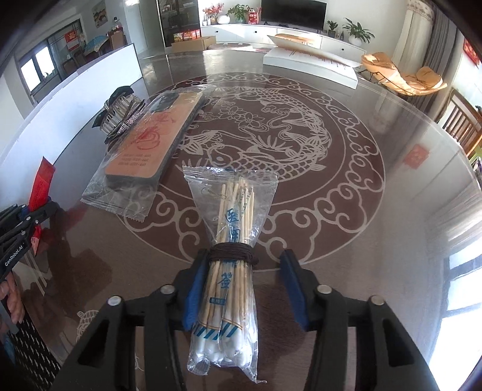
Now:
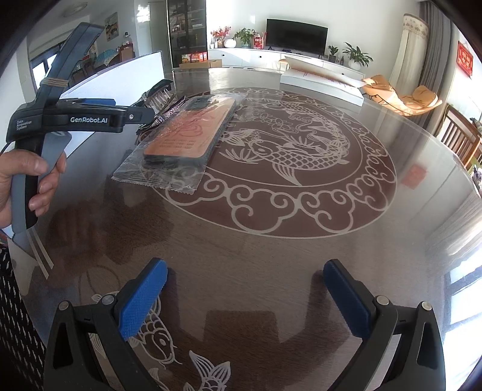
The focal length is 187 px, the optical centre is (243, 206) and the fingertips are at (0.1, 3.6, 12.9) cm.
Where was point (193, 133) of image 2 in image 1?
[150, 144]
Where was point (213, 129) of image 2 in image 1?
[171, 138]
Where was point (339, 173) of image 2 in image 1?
[308, 185]
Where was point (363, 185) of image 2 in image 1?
[337, 199]
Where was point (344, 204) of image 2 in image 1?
[307, 227]
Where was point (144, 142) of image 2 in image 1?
[109, 155]
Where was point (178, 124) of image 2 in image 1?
[139, 131]
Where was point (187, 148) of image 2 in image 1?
[142, 165]
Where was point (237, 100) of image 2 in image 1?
[206, 92]
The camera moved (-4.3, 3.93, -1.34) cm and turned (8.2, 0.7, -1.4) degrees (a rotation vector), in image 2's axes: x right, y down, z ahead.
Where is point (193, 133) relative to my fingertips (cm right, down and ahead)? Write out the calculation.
In image 1: (150, 144)
Lens distortion: too large to triangulate
Depth ~ 19.1 cm
Right of the camera ~ -5.6 cm
Down from the camera ~ -8.2 cm
Offset = (right, down, depth) - fingertips = (-5.6, -8.2, 19.1) - (0.1, 3.6, 12.9) = (-5.7, -11.8, 6.2) cm
Would the fingertips close on that exact spot? no
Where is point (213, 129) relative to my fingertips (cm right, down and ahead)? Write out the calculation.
In image 1: (171, 138)
Lens distortion: too large to triangulate
Depth ~ 19.5 cm
Right of the camera ~ -3.5 cm
Down from the camera ~ -8.7 cm
Offset = (right, down, depth) - fingertips = (-3.5, -8.7, 19.5) - (0.1, 3.6, 12.9) = (-3.6, -12.3, 6.6) cm
Would the fingertips close on that exact spot? no
